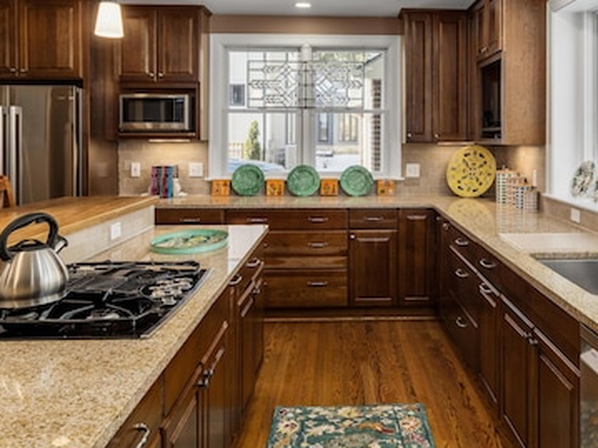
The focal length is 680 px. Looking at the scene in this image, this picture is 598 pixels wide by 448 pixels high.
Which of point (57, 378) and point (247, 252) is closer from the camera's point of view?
point (57, 378)

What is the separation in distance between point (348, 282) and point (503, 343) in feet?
7.71

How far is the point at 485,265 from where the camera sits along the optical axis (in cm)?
332

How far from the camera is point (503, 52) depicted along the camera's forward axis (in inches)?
176

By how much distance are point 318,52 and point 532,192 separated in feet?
7.72

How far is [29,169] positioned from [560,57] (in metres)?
3.77

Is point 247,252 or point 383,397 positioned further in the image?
point 383,397

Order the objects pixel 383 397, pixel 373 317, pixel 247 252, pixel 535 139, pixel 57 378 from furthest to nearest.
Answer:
pixel 373 317
pixel 535 139
pixel 383 397
pixel 247 252
pixel 57 378

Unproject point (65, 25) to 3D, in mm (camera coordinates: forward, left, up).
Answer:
(5198, 1733, 1471)

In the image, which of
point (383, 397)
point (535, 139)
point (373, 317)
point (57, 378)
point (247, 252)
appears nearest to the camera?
point (57, 378)

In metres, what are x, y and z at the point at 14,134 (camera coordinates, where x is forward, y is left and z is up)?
(5.03, 2.06, 0.65)

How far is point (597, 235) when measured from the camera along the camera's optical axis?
11.3 feet

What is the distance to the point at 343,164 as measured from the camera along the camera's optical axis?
6040 mm

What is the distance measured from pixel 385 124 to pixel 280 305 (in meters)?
1.90

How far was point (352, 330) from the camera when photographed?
16.4 ft

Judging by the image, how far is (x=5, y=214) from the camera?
305 cm

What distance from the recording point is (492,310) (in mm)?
3149

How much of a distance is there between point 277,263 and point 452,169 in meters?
1.78

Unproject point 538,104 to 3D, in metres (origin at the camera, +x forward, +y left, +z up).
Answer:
(4.47, -1.59, 0.79)

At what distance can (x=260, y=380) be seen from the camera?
391cm

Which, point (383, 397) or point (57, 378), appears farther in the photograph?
point (383, 397)

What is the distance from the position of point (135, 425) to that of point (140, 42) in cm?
463

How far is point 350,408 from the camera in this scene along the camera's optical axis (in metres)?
3.40
